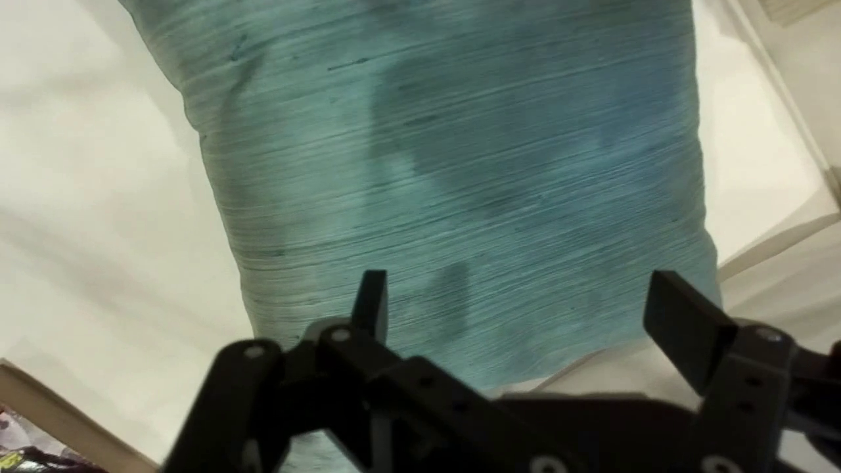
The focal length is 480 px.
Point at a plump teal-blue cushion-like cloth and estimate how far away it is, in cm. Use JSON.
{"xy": [451, 145], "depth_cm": 24.8}
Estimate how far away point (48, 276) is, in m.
0.40
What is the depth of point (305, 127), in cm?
23.8
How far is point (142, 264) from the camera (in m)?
0.41
